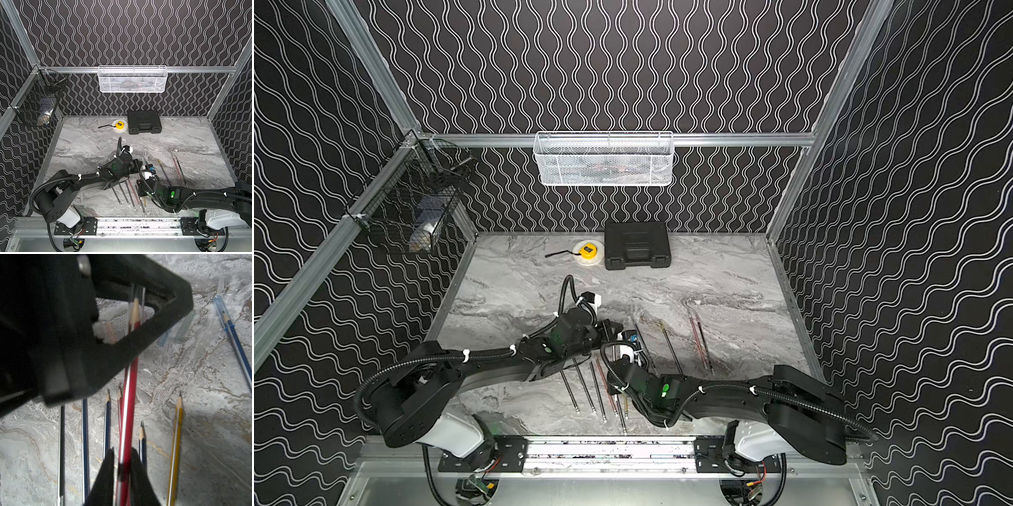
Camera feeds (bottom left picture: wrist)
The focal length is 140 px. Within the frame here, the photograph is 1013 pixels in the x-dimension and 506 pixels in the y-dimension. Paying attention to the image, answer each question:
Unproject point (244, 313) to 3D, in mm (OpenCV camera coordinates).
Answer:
(145, -76, 175)

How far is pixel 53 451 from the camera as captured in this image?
0.707ft

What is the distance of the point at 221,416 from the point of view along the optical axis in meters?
0.15

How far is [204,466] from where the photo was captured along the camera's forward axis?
0.469ft

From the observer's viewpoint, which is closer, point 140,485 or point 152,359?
point 140,485

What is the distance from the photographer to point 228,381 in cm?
15.8

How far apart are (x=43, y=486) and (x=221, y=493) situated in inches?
8.78

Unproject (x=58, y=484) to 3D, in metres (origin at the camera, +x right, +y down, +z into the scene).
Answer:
(-0.091, 0.130, 0.189)

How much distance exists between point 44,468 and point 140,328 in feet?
0.80

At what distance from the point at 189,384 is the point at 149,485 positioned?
13.1 cm

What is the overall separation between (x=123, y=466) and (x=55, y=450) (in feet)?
0.59

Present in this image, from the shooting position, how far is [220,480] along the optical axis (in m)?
0.14

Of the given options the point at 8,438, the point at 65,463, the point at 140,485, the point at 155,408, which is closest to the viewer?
the point at 140,485

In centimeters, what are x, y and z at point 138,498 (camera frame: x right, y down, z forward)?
(0.5, 4.8, 6.2)

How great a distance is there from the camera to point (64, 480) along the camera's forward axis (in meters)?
0.19

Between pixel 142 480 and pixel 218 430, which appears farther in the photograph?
pixel 218 430

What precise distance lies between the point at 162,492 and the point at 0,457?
28.7cm

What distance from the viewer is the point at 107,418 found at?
0.643 feet

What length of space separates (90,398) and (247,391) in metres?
0.20

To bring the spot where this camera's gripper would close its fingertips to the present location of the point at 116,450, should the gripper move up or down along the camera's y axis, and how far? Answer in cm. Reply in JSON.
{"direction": "down", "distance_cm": 3.4}

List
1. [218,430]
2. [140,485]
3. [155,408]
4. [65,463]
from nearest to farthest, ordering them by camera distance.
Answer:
[140,485]
[218,430]
[155,408]
[65,463]

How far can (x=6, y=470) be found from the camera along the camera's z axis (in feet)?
0.79

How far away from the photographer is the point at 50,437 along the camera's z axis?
0.23 m

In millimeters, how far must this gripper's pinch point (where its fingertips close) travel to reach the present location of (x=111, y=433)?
96

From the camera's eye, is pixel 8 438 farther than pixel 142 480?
Yes

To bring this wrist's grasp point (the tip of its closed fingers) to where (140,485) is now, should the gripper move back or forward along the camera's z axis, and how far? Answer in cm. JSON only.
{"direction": "back", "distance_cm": 3.0}

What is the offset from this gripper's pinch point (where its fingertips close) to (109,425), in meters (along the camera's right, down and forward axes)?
(-0.022, 0.008, 0.096)
